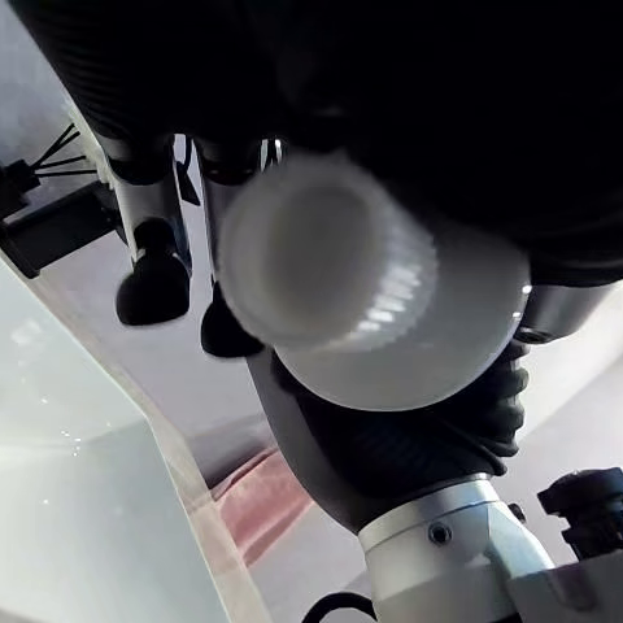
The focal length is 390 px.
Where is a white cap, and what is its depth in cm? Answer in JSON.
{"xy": [343, 291], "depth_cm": 6.4}
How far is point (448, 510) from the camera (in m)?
0.10
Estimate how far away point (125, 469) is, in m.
0.39
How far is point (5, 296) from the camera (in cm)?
30.6
